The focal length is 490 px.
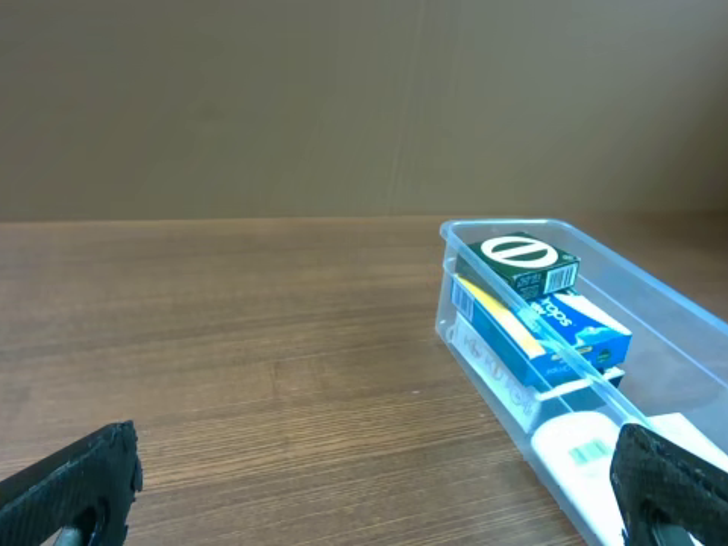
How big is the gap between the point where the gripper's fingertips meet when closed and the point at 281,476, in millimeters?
223

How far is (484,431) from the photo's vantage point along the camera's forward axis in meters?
0.34

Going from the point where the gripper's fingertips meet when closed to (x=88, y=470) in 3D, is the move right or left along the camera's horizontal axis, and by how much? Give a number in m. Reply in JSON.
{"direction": "left", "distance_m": 0.047}

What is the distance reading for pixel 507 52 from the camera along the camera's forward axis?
59.8cm

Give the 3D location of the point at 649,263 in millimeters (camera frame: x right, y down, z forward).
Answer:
(374, -13, 630)

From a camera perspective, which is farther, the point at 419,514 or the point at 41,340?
the point at 41,340

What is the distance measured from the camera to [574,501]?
0.28 metres

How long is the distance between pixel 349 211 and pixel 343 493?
0.42 m

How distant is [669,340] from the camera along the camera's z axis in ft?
1.13

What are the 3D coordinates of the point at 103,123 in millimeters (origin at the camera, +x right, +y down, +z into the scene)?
(-269, -155, 515)

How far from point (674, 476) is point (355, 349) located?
1.115ft

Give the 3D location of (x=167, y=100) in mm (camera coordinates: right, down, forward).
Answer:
(-206, -181, 521)

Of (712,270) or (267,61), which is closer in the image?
(267,61)

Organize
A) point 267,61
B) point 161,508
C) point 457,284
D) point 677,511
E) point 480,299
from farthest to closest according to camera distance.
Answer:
point 267,61
point 457,284
point 480,299
point 161,508
point 677,511

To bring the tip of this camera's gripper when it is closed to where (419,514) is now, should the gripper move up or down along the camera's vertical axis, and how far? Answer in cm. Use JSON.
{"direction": "down", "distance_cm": 10.5}

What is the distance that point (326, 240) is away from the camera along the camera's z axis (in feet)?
1.91

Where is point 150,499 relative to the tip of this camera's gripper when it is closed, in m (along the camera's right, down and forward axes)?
(-0.119, 0.091, 0.177)

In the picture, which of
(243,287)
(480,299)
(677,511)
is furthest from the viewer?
(243,287)

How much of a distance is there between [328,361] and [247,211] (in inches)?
11.25

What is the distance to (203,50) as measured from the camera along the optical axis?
50.6 cm

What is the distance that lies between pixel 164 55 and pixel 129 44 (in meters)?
0.03

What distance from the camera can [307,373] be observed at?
0.38 meters

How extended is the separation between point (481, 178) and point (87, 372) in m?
0.53

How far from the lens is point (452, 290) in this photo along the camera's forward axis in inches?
15.72

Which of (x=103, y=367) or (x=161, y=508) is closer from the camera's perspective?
(x=161, y=508)

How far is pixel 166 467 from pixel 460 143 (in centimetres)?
51.6

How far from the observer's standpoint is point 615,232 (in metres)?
0.71
